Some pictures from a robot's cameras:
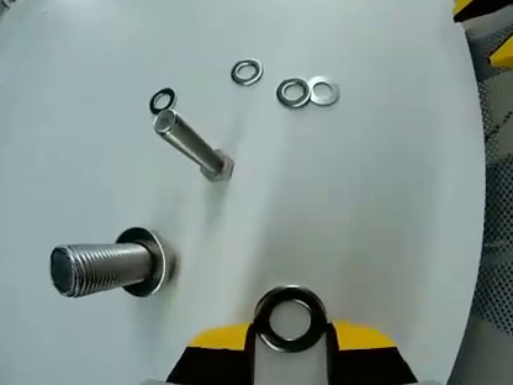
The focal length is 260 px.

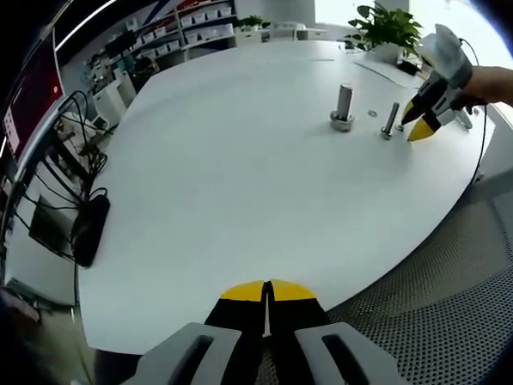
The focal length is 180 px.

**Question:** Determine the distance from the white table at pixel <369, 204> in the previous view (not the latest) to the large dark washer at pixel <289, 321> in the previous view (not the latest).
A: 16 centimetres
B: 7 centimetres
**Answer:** B

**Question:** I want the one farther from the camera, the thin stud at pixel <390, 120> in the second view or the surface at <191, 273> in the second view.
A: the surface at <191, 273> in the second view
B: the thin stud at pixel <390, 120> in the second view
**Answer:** B

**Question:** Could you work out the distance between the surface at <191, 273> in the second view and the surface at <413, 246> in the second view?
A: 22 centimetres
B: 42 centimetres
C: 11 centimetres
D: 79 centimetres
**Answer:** A

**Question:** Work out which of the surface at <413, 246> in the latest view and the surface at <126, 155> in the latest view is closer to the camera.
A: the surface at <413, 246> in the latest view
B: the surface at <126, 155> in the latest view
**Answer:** A

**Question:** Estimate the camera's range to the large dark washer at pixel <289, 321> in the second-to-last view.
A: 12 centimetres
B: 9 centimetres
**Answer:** A

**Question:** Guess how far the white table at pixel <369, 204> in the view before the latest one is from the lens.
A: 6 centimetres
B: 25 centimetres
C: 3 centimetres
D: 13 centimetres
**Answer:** D

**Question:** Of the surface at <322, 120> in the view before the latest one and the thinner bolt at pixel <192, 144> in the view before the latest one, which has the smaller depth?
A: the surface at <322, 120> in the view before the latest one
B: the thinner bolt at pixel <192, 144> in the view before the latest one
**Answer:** B

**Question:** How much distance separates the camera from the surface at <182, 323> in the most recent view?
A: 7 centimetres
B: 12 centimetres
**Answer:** B

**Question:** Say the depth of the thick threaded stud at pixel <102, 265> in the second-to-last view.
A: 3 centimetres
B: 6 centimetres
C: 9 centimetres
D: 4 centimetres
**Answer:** C

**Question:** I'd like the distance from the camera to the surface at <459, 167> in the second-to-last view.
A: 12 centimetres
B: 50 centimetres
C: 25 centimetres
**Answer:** A

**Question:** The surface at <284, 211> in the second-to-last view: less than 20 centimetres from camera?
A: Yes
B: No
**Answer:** A

